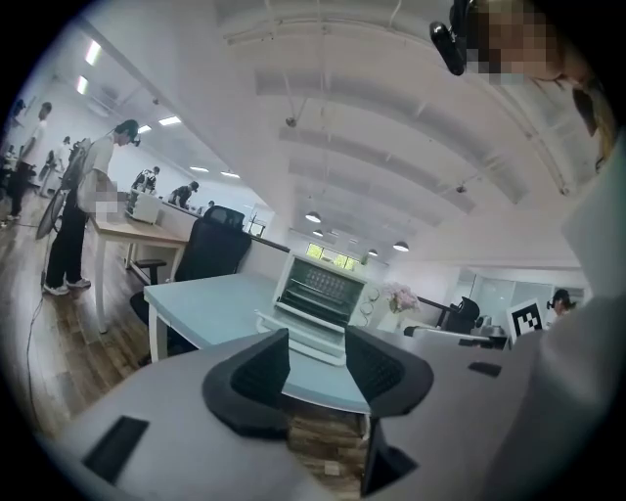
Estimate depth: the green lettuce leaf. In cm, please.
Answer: not in frame
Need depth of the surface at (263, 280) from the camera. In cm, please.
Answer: 96.4
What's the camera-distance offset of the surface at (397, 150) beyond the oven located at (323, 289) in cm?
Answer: 156.6
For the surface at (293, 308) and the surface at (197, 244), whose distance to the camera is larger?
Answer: surface at (197, 244)
